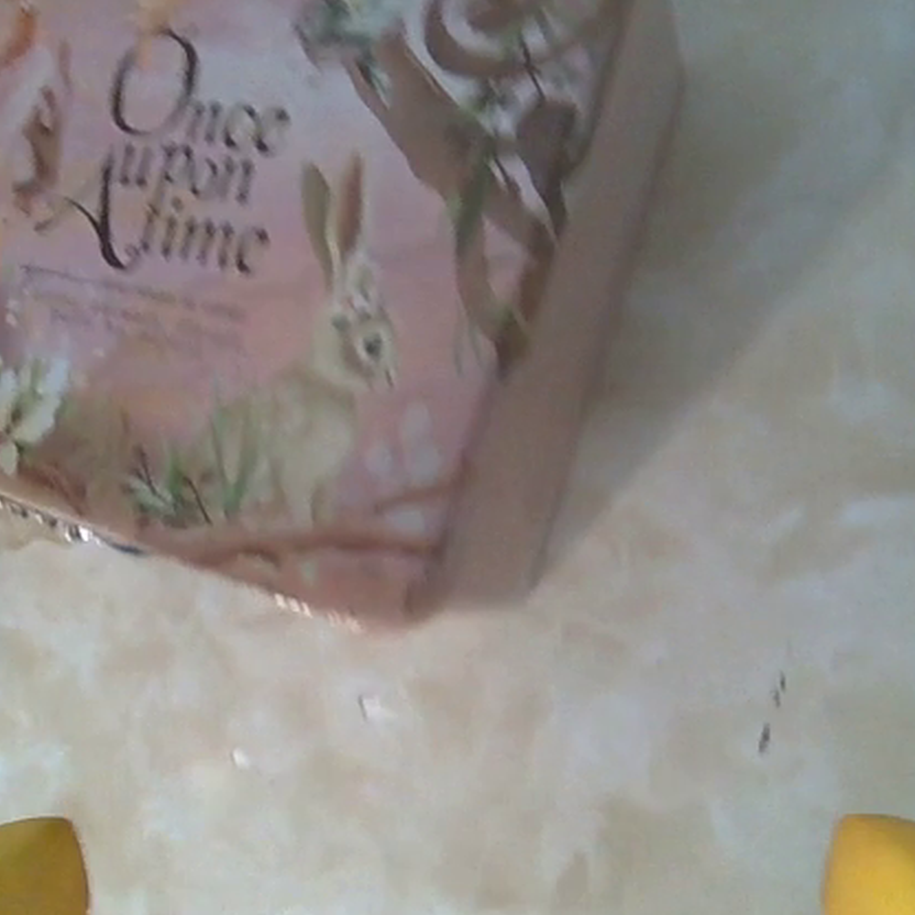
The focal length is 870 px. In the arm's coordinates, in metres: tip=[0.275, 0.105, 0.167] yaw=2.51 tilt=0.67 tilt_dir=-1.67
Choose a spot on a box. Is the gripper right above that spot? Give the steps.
Box: at (243, 282)
Where the gripper would land: (665, 722)
Offset right in the image ≈ -0.078 m
Offset up in the image ≈ 0.104 m
Image right, in the arm's axes = (cos(yaw), sin(yaw)) = (cos(2.51), sin(2.51)) = (-0.807, 0.590)
Image up, in the arm's axes = (-sin(yaw), cos(yaw)) = (-0.590, -0.807)
Move = offset right × image right + offset up × image up = -0.078 × (-0.807, 0.590) + 0.104 × (-0.590, -0.807) = (0.002, -0.130) m
New position = tip + move = (0.275, 0.105) + (0.002, -0.130) = (0.277, -0.025) m
Distance to move = √(0.002² + (-0.130)²) = 0.130 m
Lined up (within 0.02 m)? 0.130 ≥ 0.02, so no
